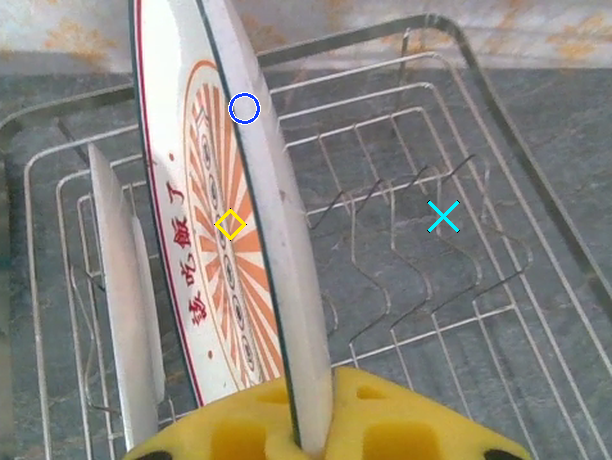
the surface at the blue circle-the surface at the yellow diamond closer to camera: surface at the blue circle
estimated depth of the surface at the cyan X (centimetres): 40
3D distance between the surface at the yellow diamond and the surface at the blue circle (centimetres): 9
